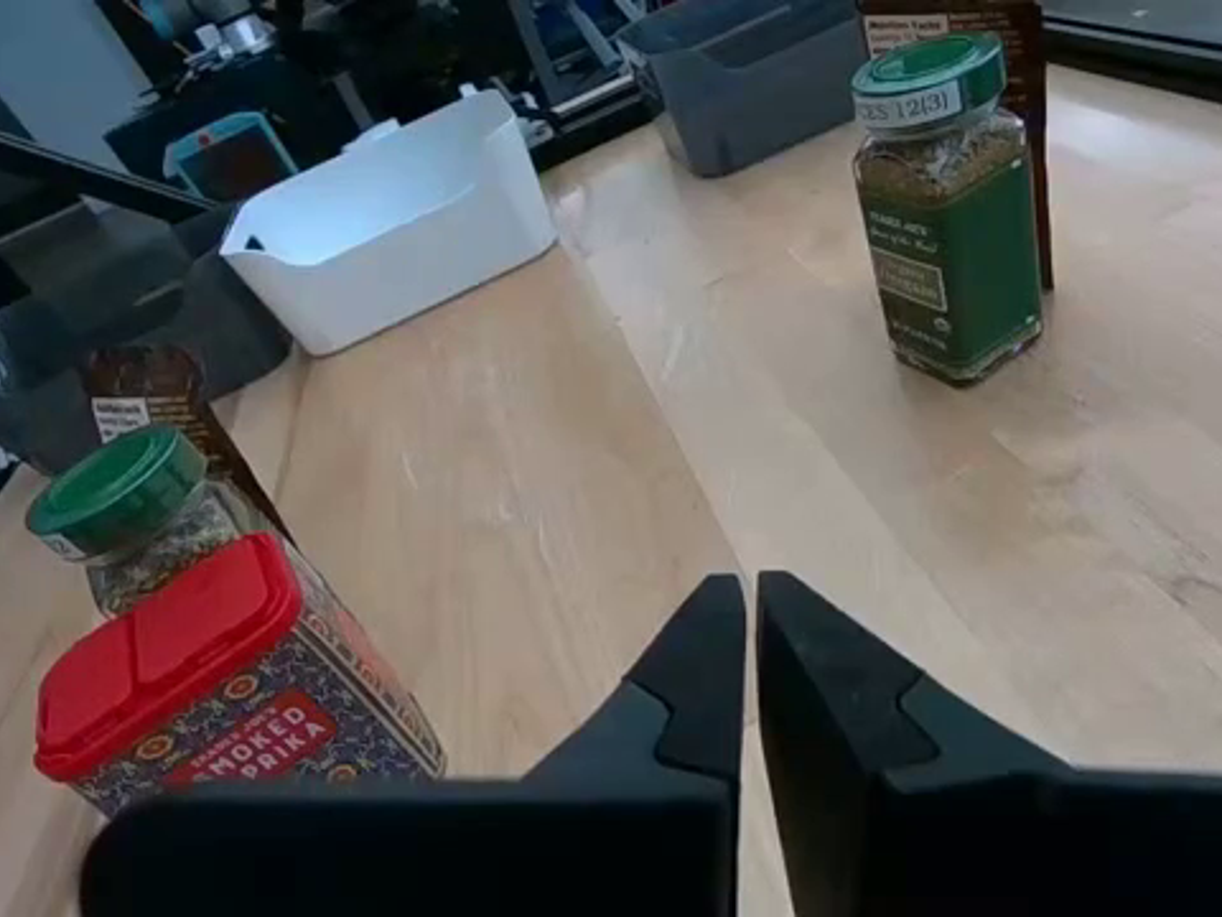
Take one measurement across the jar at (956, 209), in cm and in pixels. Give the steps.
Real size ≈ 5.0 cm
Edges: (867, 228), (1030, 195)
Size in the image = √((1030 − 867)² + (228 − 195)²) = 166 px
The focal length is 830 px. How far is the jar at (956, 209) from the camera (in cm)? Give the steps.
Distance from the camera = focal length × real size ÷ size in the image = 830 × 5.0 ÷ 166 = 25.0 cm
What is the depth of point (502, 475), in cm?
35.3
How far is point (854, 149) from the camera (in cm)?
48.7
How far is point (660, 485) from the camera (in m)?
0.312
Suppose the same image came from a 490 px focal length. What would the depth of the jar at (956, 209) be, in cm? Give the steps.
Distance from the camera = focal length × real size ÷ size in the image = 490 × 5.0 ÷ 166 = 14.8 cm
